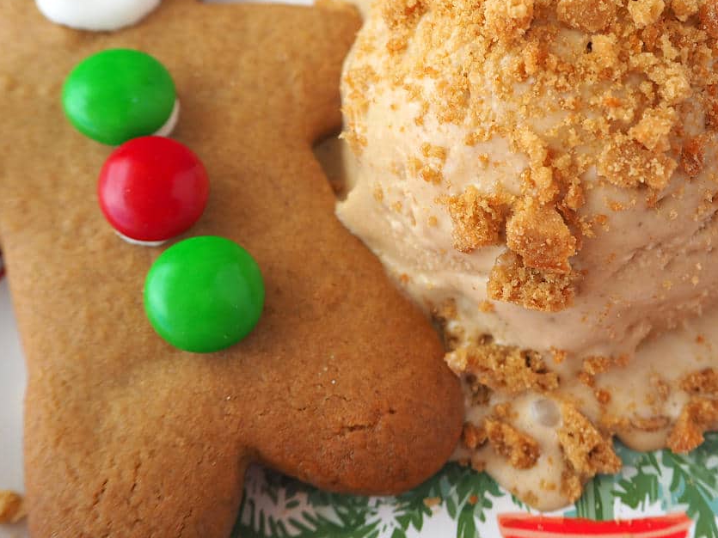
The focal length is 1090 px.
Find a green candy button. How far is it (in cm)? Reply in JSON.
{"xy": [204, 294], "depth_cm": 12.0}
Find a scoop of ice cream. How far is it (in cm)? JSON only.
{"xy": [574, 115], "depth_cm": 11.5}
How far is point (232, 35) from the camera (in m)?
0.144
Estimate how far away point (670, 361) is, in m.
0.134
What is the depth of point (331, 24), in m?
0.145
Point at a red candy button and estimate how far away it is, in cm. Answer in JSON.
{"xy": [152, 189], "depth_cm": 12.4}
